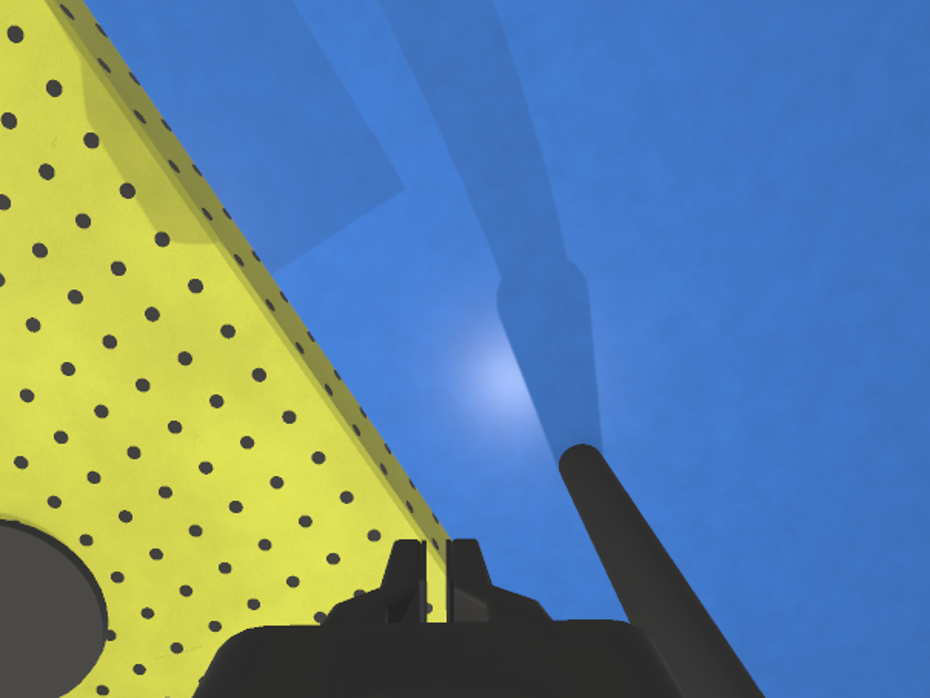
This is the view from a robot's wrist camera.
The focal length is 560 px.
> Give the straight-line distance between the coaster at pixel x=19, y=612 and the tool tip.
approximately 18.8cm
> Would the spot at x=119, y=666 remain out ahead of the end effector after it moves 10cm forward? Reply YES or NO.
NO
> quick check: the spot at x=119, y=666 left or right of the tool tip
left
